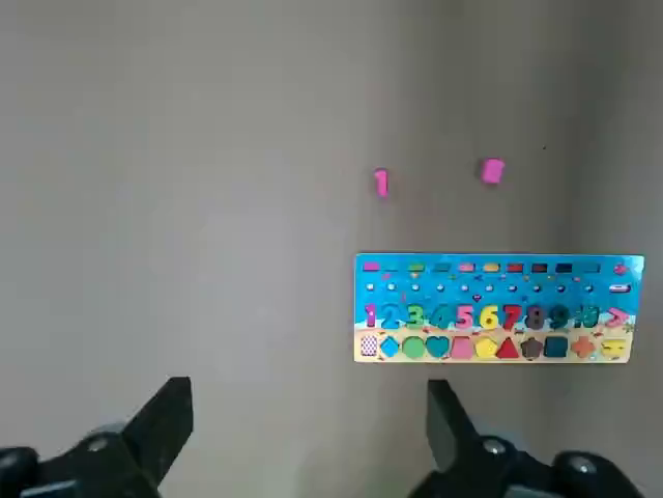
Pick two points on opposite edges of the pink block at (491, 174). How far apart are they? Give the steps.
True size: about 3.8 cm
Opposite edges: (489, 184), (495, 158)
Size in the image = sqrt((495 - 489)^2 + (184 - 158)^2) = 27 px
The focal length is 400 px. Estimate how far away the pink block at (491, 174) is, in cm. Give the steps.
Depth = focal length * true size / size in the image = 400 * 3.8 / 27 = 56.3 cm
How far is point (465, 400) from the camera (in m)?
0.66
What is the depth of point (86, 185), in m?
0.61
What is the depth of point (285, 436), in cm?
68.2
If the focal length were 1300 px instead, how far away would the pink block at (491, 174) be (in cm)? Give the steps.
Depth = focal length * true size / size in the image = 1300 * 3.8 / 27 = 183.0 cm
